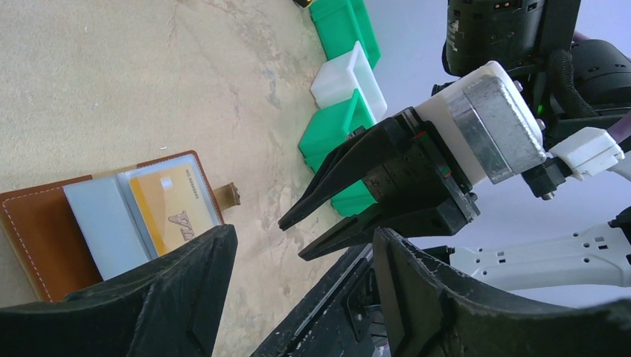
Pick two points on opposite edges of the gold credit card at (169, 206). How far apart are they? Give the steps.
Actual size ≈ 5.0 cm
Opposite edges: (142, 218), (201, 194)
Apparent size = √((201 - 142)² + (218 - 194)²) = 64 px
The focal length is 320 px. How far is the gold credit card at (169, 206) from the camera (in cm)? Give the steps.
Distance from the camera = focal length · actual size / apparent size = 320 · 5.0 / 64 = 25.0 cm
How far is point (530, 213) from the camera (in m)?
0.68
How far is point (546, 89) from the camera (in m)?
0.22
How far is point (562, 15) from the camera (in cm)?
18.7
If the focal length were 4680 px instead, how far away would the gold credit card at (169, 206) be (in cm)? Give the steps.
Distance from the camera = focal length · actual size / apparent size = 4680 · 5.0 / 64 = 365.6 cm
